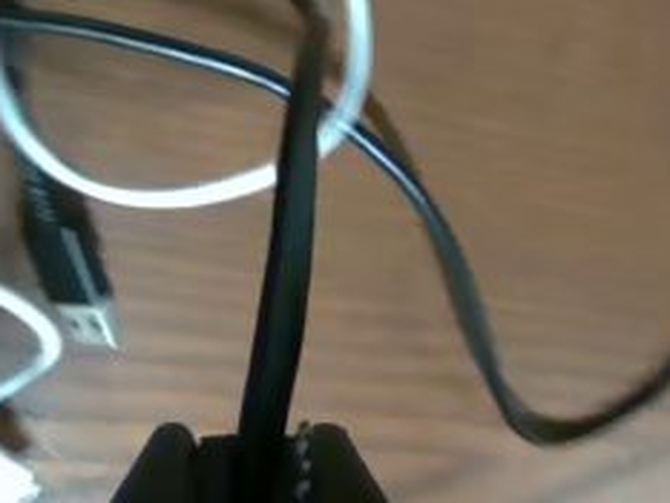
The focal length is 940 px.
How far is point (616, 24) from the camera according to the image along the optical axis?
283 millimetres

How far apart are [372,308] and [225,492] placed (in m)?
0.175

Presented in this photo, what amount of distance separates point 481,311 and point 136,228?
0.112 meters

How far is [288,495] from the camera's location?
0.283 ft

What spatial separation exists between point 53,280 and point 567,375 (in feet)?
0.563

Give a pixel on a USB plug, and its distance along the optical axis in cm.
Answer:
(79, 288), 21.4 cm

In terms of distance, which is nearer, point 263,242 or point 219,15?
point 219,15

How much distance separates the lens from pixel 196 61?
0.214 metres

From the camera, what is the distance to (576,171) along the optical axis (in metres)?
0.289

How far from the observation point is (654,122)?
11.88 inches

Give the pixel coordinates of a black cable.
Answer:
[288,205]

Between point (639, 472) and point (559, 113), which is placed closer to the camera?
point (559, 113)

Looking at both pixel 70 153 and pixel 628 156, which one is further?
pixel 628 156

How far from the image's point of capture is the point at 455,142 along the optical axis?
0.859 feet

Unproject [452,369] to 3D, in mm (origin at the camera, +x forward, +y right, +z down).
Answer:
(282, 33, 34)

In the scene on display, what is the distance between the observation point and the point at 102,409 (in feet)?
0.741

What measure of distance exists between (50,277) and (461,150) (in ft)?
0.388

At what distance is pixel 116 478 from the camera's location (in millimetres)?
233

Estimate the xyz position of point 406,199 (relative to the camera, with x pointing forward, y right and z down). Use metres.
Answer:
(0.258, 0.019, -0.015)
